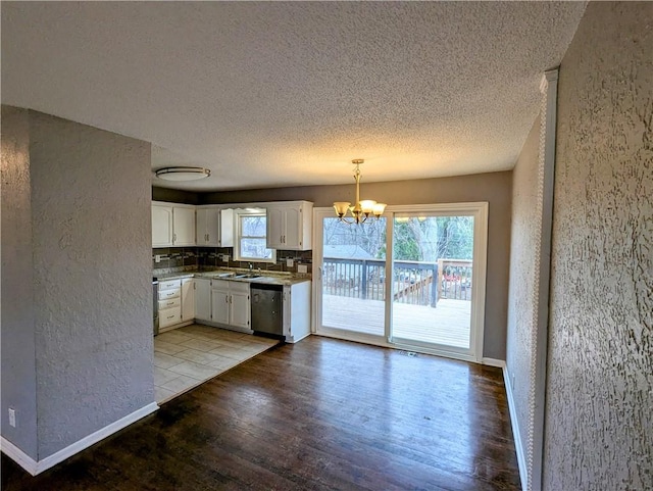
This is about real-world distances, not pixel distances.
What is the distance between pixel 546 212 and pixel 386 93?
1.02m

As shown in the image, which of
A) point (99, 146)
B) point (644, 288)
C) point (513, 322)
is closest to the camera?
point (644, 288)

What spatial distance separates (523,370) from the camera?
2271 millimetres

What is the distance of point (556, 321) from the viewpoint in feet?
4.71

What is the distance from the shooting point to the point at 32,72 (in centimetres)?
156

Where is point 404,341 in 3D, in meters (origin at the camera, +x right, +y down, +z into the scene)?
(1.08, 1.33, 4.48)

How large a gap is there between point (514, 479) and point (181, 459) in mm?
2243

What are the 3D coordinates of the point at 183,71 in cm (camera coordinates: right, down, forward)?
(-68, -82, 153)

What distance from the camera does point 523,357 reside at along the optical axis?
227cm

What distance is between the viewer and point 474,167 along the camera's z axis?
142 inches

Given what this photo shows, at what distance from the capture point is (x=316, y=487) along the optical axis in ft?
6.64

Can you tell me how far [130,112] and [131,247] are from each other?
3.49 ft

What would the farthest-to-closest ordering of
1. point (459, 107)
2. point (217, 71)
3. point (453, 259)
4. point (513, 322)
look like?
point (453, 259) → point (513, 322) → point (459, 107) → point (217, 71)

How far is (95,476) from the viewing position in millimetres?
2086

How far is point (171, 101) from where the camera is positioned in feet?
6.13

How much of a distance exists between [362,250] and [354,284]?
53 cm

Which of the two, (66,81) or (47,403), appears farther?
(47,403)

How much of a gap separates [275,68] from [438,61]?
2.41 feet

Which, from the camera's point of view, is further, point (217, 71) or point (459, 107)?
point (459, 107)

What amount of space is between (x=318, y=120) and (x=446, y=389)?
2.87 meters

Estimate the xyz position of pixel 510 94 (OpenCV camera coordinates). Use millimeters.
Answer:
(1010, -828, 1771)

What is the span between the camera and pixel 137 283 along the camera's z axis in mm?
2654

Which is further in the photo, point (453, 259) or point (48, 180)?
point (453, 259)
